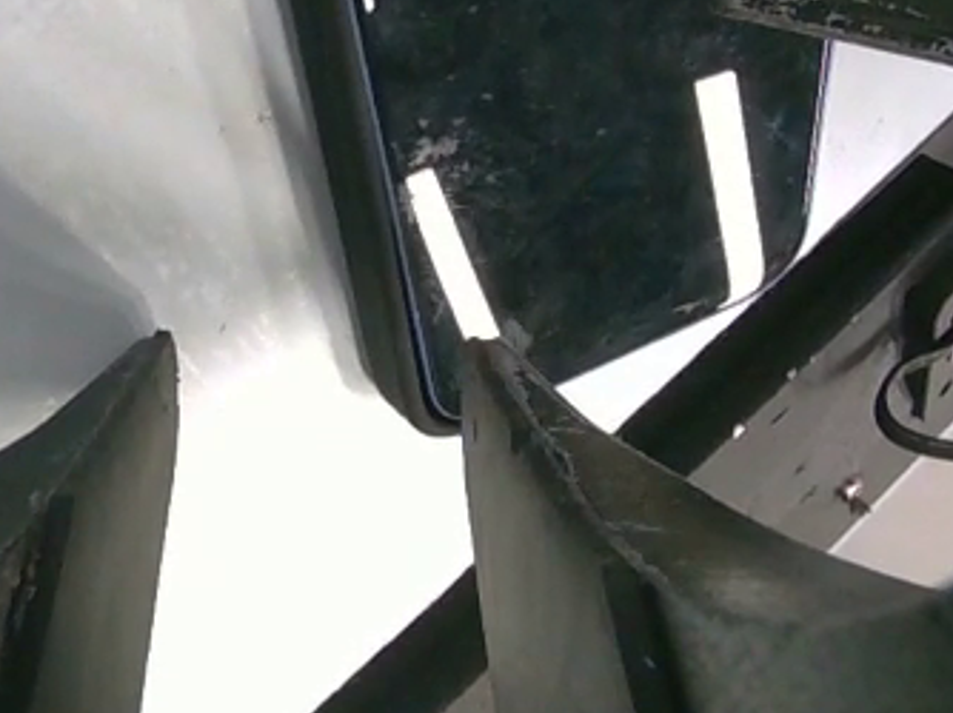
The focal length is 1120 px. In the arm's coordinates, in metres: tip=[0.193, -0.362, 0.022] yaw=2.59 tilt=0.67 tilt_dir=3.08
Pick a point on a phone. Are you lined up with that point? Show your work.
Phone: at (566, 158)
Where the gripper would land, going straight down: (257, 312)
Offset right in the image ≈ 0.046 m
Offset up in the image ≈ 0.015 m
Image right, in the arm's axes = (cos(yaw), sin(yaw)) = (cos(2.59), sin(2.59)) = (-0.852, 0.524)
Image up, in the arm's axes = (-sin(yaw), cos(yaw)) = (-0.524, -0.852)
Move = offset right × image right + offset up × image up = 0.046 × (-0.852, 0.524) + 0.015 × (-0.524, -0.852) = (-0.047, 0.011) m
New position = tip + move = (0.193, -0.362) + (-0.047, 0.011) = (0.146, -0.351) m
Distance to move = √((-0.047)² + 0.011²) = 0.048 m
Lined up (within 0.02 m)? 0.048 ≥ 0.02, so no
